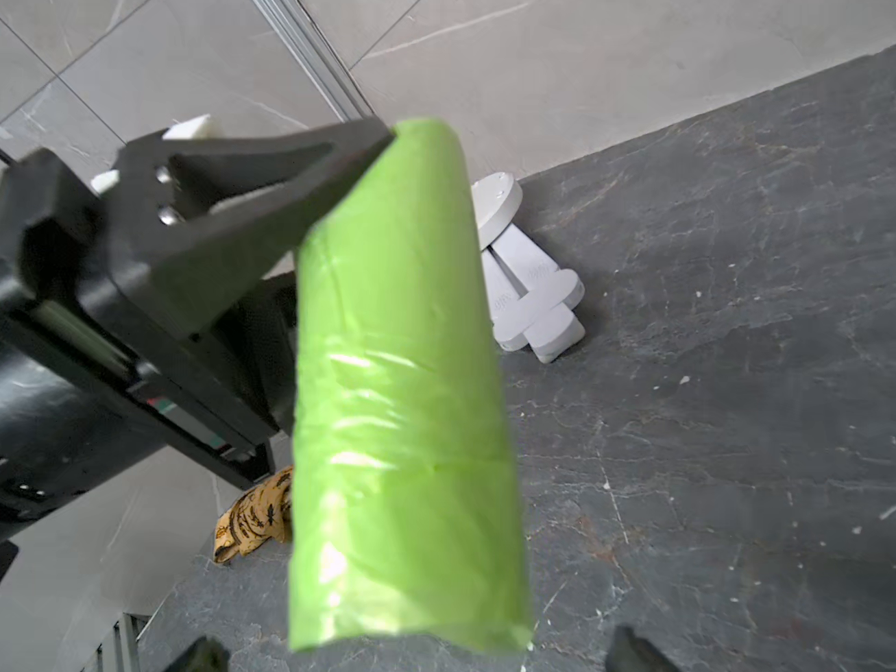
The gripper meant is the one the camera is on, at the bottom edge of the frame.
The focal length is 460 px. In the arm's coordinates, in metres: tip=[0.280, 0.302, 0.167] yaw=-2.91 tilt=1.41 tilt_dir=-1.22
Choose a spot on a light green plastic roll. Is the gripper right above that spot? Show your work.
Light green plastic roll: pixel (376, 428)
Where the gripper would land: (429, 656)
Error right in the image ≈ 0.012 m (measured in the arm's xy plane; from this camera angle, the point appears left of the landing spot)
Error up in the image ≈ 0.026 m
Image right, in the arm's axes = (cos(yaw), sin(yaw)) = (cos(-2.91), sin(-2.91)) = (-0.973, -0.230)
Image up, in the arm's axes = (-sin(yaw), cos(yaw)) = (0.230, -0.973)
Move = error right · image right + error up · image up = 0.012 · (-0.973, -0.230) + 0.026 · (0.230, -0.973) = (-0.006, -0.028) m
Target = tip + move = (0.280, 0.302) + (-0.006, -0.028) = (0.274, 0.274) m
Length of the move = √((-0.006)² + (-0.028)²) = 0.029 m
Lined up (within 0.02 m)? 0.029 ≥ 0.02, so no
